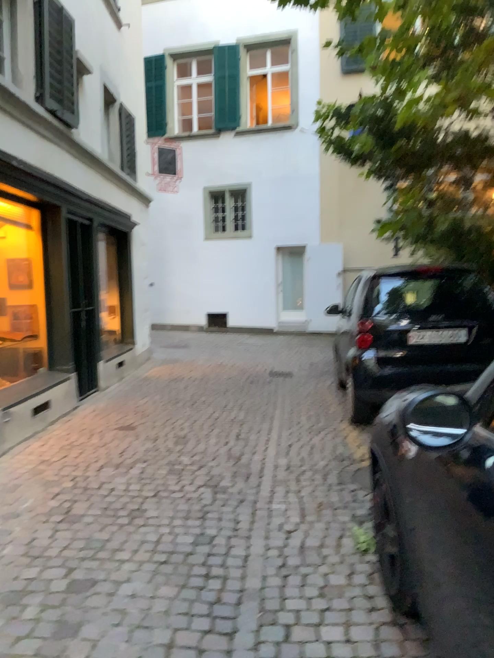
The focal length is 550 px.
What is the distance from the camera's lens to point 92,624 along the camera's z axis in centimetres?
217

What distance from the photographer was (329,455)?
13.8ft

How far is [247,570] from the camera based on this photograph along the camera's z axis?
8.43 ft

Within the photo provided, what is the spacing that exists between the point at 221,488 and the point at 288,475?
51cm

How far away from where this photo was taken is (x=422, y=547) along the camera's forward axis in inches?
73.2

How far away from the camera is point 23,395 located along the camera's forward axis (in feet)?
15.4

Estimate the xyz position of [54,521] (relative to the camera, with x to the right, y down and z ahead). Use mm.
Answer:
(-1077, 1124, 3072)

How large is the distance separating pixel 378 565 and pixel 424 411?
1.43 meters

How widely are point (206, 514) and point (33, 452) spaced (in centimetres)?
176

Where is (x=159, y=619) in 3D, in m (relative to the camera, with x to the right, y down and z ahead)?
(-0.35, 1.20, 2.21)

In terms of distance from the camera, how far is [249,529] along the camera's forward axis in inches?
117

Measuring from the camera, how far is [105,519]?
310cm

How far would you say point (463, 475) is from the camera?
138 cm

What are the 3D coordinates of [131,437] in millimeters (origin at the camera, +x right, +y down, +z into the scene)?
(-986, 991, 4703)

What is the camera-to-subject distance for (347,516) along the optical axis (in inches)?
122

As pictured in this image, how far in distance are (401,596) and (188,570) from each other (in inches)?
37.9
